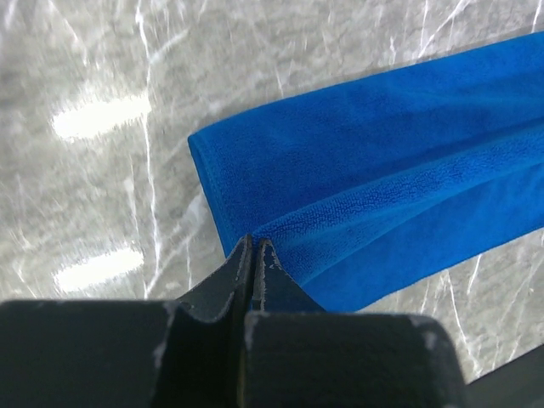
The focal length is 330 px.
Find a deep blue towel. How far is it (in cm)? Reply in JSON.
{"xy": [333, 170], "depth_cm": 22.7}
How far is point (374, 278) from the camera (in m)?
0.266
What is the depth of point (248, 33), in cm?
20.7
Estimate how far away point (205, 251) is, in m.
0.229
